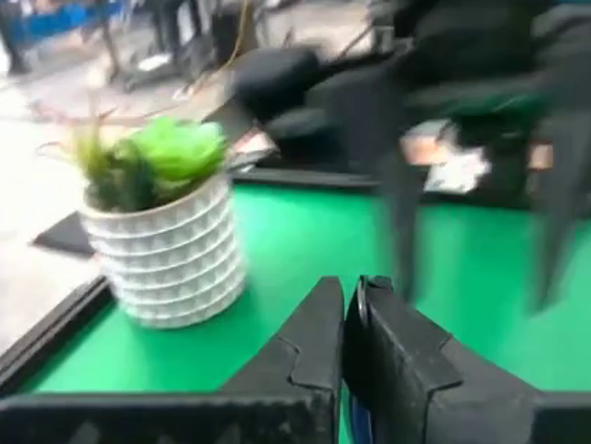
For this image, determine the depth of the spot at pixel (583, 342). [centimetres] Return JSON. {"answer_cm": 35.2}
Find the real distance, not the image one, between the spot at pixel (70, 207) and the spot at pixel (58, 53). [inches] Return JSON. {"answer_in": 149.6}
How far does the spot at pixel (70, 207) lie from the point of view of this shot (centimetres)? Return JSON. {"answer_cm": 260.3}
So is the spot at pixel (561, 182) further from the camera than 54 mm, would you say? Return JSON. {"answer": true}
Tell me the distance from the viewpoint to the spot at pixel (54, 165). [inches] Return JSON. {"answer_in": 124.6}
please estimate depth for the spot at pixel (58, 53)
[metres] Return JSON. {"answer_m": 5.483}
